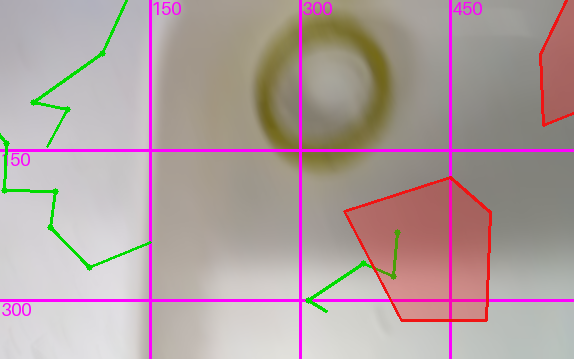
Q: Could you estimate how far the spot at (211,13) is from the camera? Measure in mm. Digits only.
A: 172
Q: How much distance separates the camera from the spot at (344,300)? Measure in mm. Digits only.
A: 207
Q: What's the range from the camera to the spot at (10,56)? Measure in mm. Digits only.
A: 223
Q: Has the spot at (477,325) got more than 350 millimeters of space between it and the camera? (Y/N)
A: N.
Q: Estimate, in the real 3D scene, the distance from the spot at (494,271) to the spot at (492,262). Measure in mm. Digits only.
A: 3
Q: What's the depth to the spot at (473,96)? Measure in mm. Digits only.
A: 212
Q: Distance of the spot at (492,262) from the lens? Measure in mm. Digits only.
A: 207
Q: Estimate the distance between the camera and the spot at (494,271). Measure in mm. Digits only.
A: 207
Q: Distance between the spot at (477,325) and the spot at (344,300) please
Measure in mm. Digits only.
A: 48
